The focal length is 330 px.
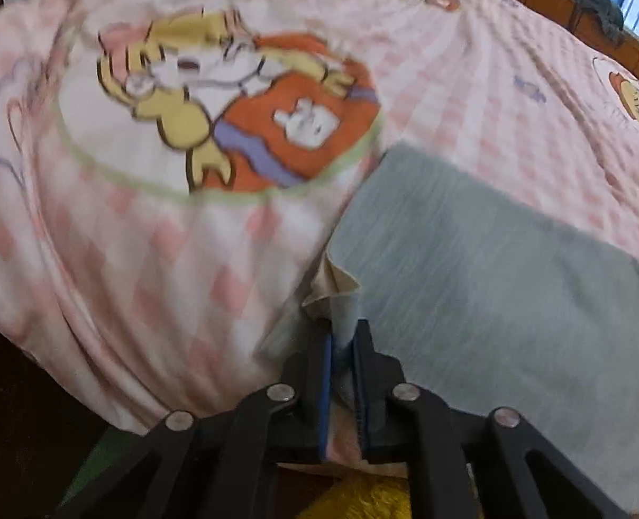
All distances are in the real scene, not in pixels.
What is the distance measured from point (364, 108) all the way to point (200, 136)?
0.102 m

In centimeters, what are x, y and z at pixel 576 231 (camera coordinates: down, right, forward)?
(-1.6, 16.7, 16.2)

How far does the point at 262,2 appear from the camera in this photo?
0.264 metres

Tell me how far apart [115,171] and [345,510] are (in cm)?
21.0

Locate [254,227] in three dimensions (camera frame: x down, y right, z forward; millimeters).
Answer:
(-14, -29, 142)

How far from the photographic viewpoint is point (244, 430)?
63mm

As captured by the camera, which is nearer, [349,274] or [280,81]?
[349,274]

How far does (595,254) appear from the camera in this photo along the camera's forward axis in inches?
6.12

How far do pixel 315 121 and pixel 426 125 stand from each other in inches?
3.14

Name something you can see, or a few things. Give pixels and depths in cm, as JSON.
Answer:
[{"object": "pants", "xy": [508, 297], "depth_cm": 13.5}]

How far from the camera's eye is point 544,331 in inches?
5.00

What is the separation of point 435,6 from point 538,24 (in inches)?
15.79

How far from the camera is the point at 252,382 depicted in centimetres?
12.8

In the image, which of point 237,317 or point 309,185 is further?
point 309,185

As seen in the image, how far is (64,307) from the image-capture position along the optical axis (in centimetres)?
14.0

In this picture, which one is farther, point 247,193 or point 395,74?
point 395,74

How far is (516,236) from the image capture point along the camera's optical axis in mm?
153

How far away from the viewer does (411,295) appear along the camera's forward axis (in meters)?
0.132
